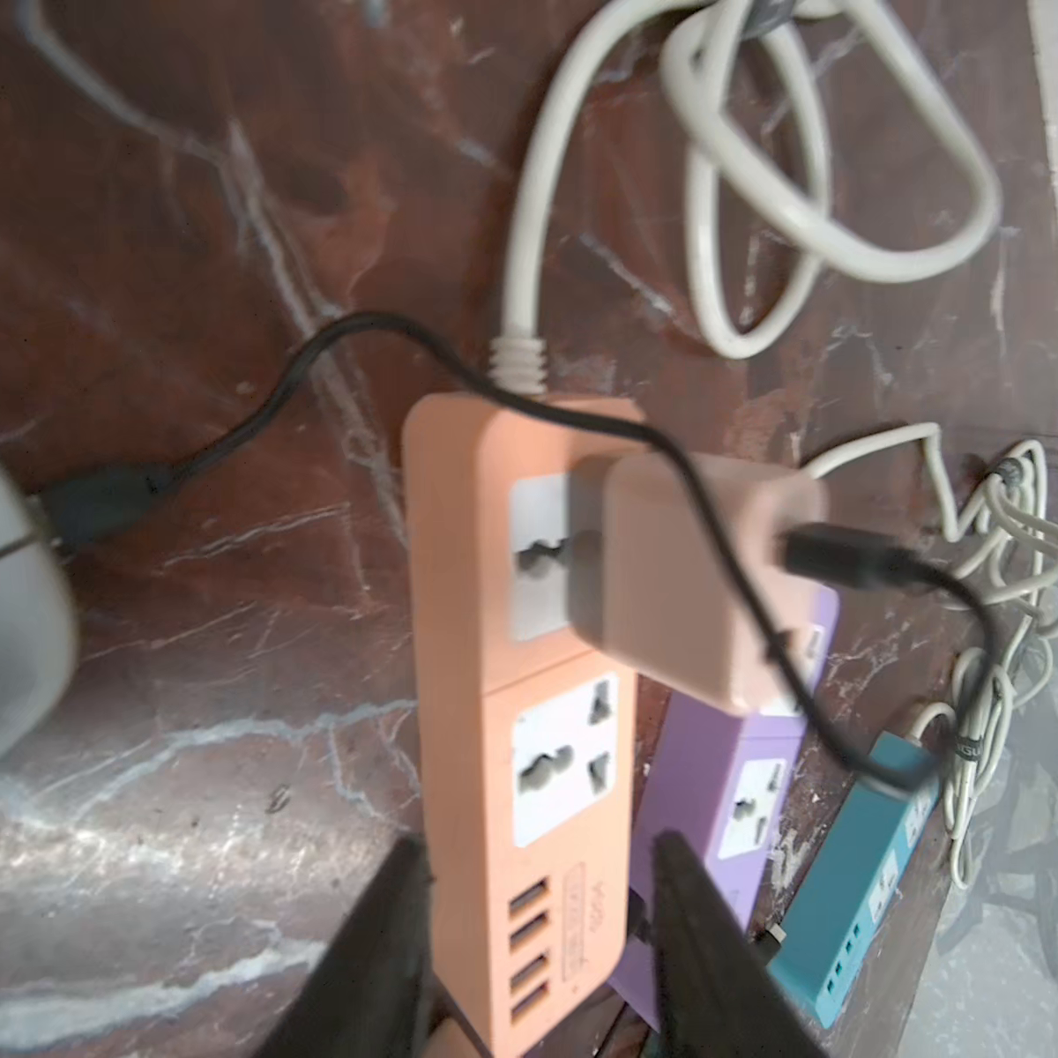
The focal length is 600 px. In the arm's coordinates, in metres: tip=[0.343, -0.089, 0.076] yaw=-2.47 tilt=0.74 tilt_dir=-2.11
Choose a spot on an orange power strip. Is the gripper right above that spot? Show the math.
Orange power strip: pixel (525, 733)
Going straight down, the gripper lands at: (366, 703)
Error right in the picture ≈ 0.023 m
Error up in the picture ≈ -0.003 m
Picture right, in the arm's axes = (cos(yaw), sin(yaw)) = (cos(-2.47), sin(-2.47)) = (-0.783, -0.622)
Picture up, in the arm's axes = (-sin(yaw), cos(yaw)) = (0.622, -0.783)
Move = error right × picture right + error up × picture up = 0.023 × (-0.783, -0.622) + (-0.003) × (0.622, -0.783) = (-0.020, -0.012) m
Goal = tip + move = (0.343, -0.089) + (-0.020, -0.012) = (0.323, -0.101) m
Length of the move = √((-0.020)² + (-0.012)²) = 0.023 m
Lined up (within 0.02 m)? 0.023 ≥ 0.02, so no
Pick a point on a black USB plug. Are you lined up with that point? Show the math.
Black USB plug: pixel (845, 555)
Going straight down, the gripper lands at: (366, 703)
Error right in the picture ≈ 0.041 m
Error up in the picture ≈ 0.045 m
Picture right, in the arm's axes = (cos(yaw), sin(yaw)) = (cos(-2.47), sin(-2.47)) = (-0.783, -0.622)
Picture up, in the arm's axes = (-sin(yaw), cos(yaw)) = (0.622, -0.783)
Move = error right × picture right + error up × picture up = 0.041 × (-0.783, -0.622) + 0.045 × (0.622, -0.783) = (-0.004, -0.061) m
Goal = tip + move = (0.343, -0.089) + (-0.004, -0.061) = (0.339, -0.150) m
Length of the move = √((-0.004)² + (-0.061)²) = 0.061 m
Lined up (within 0.02 m)? 0.061 ≥ 0.02, so no
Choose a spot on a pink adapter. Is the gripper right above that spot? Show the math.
Pink adapter: pixel (699, 578)
Going straight down, the gripper lands at: (366, 703)
Error right in the picture ≈ 0.034 m
Error up in the picture ≈ 0.038 m
Picture right, in the arm's axes = (cos(yaw), sin(yaw)) = (cos(-2.47), sin(-2.47)) = (-0.783, -0.622)
Picture up, in the arm's axes = (-sin(yaw), cos(yaw)) = (0.622, -0.783)
Move = error right × picture right + error up × picture up = 0.034 × (-0.783, -0.622) + 0.038 × (0.622, -0.783) = (-0.003, -0.051) m
Goal = tip + move = (0.343, -0.089) + (-0.003, -0.051) = (0.340, -0.140) m
Length of the move = √((-0.003)² + (-0.051)²) = 0.051 m
Lined up (within 0.02 m)? 0.051 ≥ 0.02, so no
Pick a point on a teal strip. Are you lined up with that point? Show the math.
Teal strip: pixel (854, 897)
Going straight down, the gripper lands at: (366, 703)
Error right in the picture ≈ 0.262 m
Error up in the picture ≈ -0.196 m
Picture right, in the arm's axes = (cos(yaw), sin(yaw)) = (cos(-2.47), sin(-2.47)) = (-0.783, -0.622)
Picture up, in the arm's axes = (-sin(yaw), cos(yaw)) = (0.622, -0.783)
Move = error right × picture right + error up × picture up = 0.262 × (-0.783, -0.622) + (-0.196) × (0.622, -0.783) = (-0.327, -0.009) m
Goal = tip + move = (0.343, -0.089) + (-0.327, -0.009) = (0.016, -0.098) m
Length of the move = √((-0.327)² + (-0.009)²) = 0.327 m
Lined up (within 0.02 m)? 0.327 ≥ 0.02, so no
